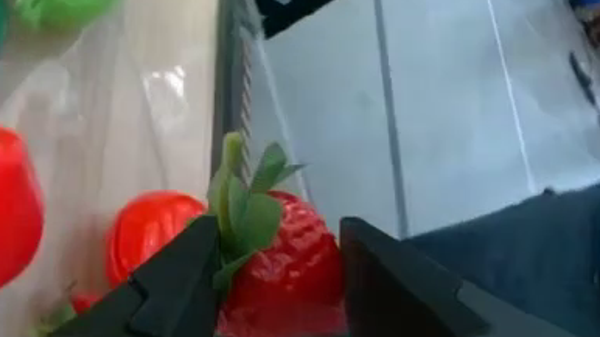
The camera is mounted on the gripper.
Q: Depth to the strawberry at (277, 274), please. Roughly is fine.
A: Estimated at 0.1 meters.
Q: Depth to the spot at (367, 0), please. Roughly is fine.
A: Estimated at 2.7 meters.
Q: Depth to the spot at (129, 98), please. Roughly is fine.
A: Estimated at 0.3 meters.
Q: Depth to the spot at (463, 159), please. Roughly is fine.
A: Estimated at 3.0 meters.
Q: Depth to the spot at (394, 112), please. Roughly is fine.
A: Estimated at 2.5 meters.
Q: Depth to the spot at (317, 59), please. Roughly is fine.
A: Estimated at 2.2 meters.
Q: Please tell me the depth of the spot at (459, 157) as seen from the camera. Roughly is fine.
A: The depth is 2.9 meters.
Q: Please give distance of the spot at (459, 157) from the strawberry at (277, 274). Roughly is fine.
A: I'd say 3.0 meters.
